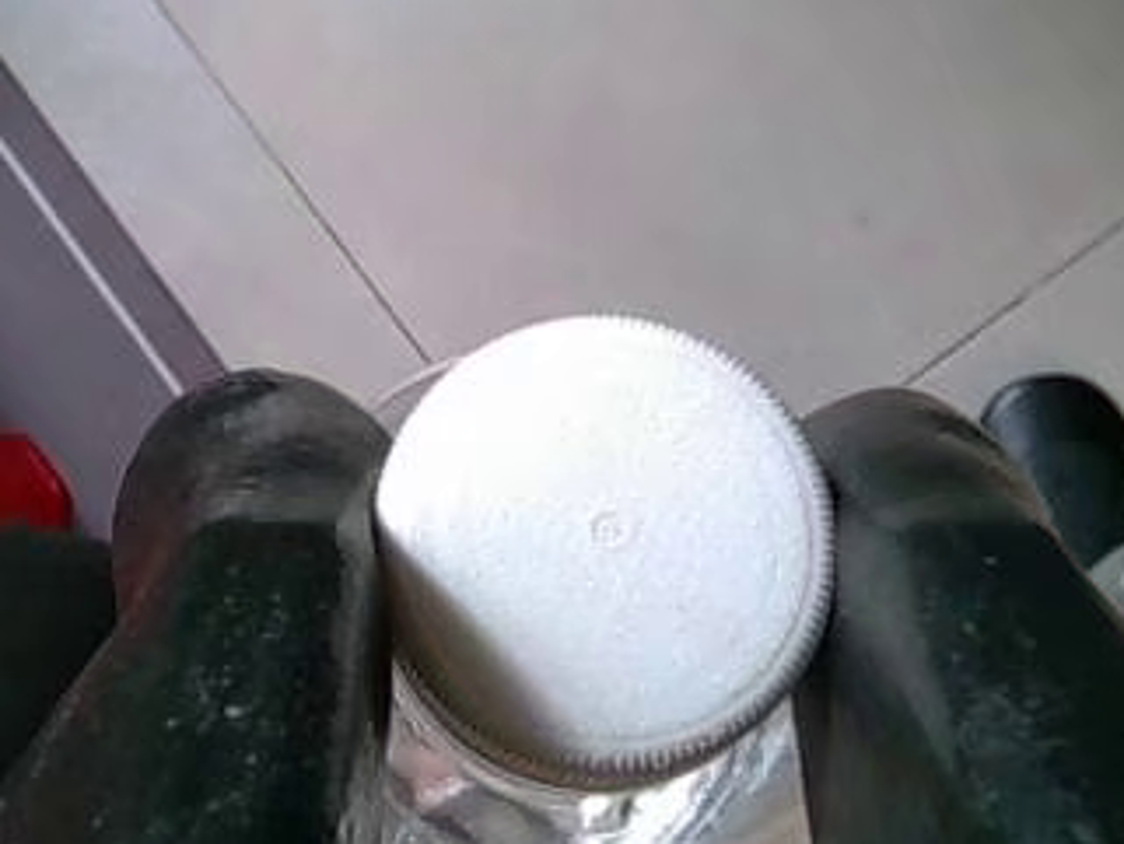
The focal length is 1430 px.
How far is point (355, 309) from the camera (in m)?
0.711
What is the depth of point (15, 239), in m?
0.763
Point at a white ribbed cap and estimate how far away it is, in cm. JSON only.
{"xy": [604, 516], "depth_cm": 8.1}
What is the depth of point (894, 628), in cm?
7.3
